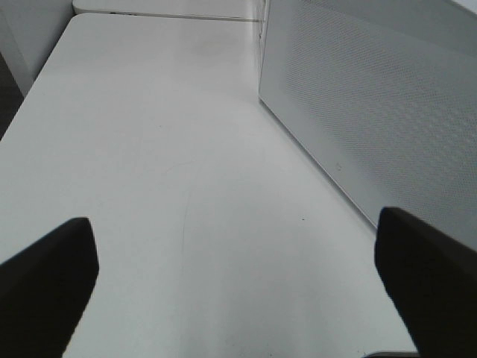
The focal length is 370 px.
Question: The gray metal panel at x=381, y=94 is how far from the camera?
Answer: Maybe 33.5 centimeters.

